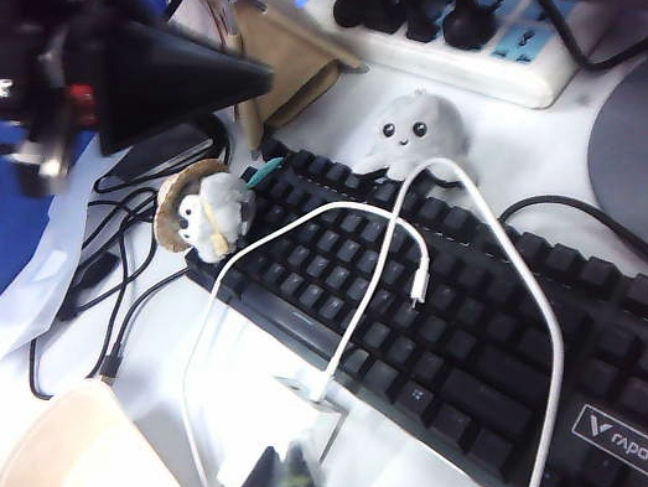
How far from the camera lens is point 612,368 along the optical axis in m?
0.269

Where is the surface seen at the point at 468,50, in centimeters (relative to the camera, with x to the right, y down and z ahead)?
(11.0, -14.6, 42.3)

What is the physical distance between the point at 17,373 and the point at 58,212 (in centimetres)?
14.8

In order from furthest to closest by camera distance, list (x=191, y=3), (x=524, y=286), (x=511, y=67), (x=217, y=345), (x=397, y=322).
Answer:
(x=191, y=3) > (x=217, y=345) > (x=511, y=67) > (x=397, y=322) > (x=524, y=286)

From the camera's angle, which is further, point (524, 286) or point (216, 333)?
point (216, 333)

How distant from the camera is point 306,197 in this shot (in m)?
0.421

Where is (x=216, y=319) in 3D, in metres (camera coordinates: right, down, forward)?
(-0.084, 0.059, 0.443)

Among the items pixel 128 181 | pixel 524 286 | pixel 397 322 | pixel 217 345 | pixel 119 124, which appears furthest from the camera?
pixel 128 181

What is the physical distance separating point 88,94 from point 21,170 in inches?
1.80

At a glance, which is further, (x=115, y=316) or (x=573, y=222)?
(x=115, y=316)

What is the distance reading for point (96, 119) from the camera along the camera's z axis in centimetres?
23.9

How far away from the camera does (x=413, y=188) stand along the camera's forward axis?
381mm

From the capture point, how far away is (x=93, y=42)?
218mm

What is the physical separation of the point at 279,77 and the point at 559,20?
0.225 metres

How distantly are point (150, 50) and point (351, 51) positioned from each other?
0.304m

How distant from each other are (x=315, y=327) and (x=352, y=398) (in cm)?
5.0

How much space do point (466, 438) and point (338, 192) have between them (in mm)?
197

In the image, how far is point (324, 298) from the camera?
1.215ft

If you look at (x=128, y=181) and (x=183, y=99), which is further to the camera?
(x=128, y=181)

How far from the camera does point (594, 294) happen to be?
29.4 cm

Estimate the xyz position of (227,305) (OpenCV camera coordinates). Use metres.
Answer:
(-0.072, 0.046, 0.422)

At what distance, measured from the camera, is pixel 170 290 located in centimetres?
48.1

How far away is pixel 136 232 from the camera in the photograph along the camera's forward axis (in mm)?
542
